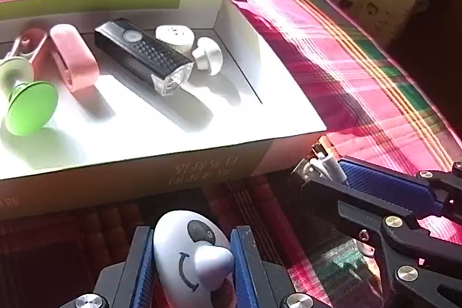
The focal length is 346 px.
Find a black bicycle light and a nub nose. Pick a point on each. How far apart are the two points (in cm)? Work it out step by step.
Black bicycle light: pixel (145, 56), depth ~ 20.5 cm
Nub nose: pixel (213, 263), depth ~ 10.5 cm
Offset across the image ~ 9.9 cm
Depth offset = 20.5 - 10.5 = 10.0 cm
Distance = sqrt(offset across the image**2 + depth offset**2) = sqrt(9.9**2 + 10.0**2) = 14.1 cm
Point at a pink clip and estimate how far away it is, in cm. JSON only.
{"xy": [75, 57], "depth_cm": 19.1}
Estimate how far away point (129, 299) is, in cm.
8.1
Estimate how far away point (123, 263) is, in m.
0.096
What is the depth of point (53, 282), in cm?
13.6
